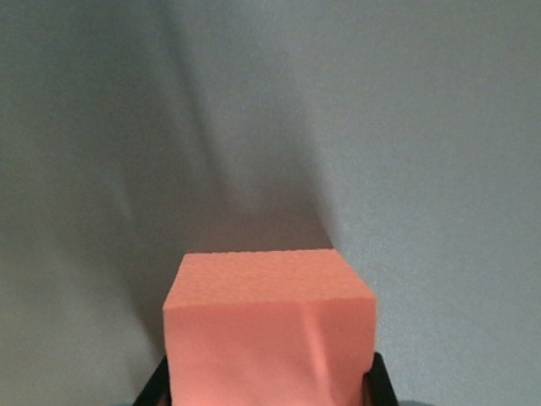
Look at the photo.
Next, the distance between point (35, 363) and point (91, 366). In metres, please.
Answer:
0.021 metres
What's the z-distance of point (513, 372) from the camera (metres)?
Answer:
0.205 metres
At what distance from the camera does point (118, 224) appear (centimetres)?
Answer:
18.6 centimetres
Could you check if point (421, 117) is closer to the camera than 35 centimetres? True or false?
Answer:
true
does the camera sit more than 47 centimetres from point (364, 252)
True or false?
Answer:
false
